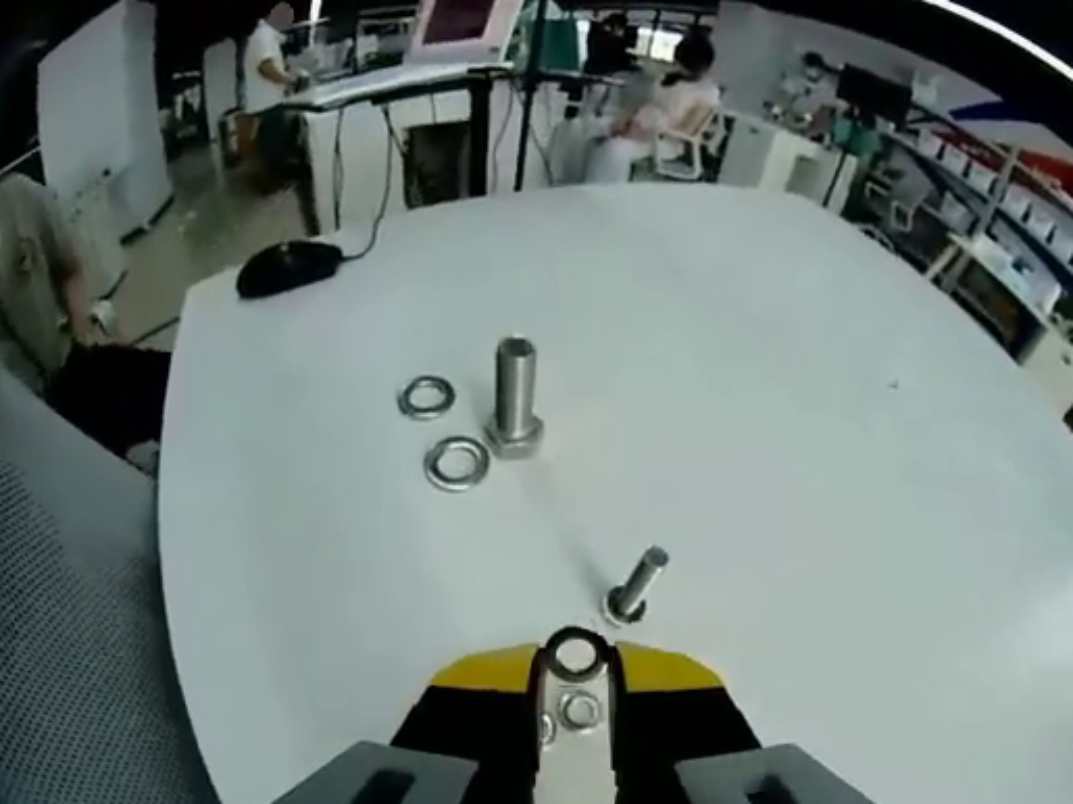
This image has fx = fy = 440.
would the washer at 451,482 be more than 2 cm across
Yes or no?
yes
